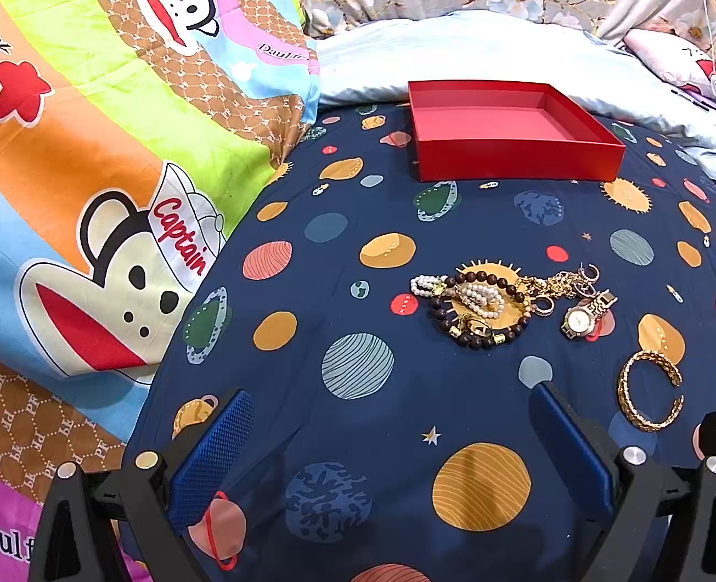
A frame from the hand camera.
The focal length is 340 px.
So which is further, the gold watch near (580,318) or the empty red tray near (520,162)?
The empty red tray.
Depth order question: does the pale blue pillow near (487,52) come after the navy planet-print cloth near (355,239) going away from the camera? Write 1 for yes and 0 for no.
1
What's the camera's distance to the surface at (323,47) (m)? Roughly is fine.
Around 0.78 metres.
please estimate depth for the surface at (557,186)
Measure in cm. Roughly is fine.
Around 30 centimetres.
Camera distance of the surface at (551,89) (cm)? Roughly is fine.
Around 40 centimetres.
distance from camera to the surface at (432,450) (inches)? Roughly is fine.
Around 7 inches.
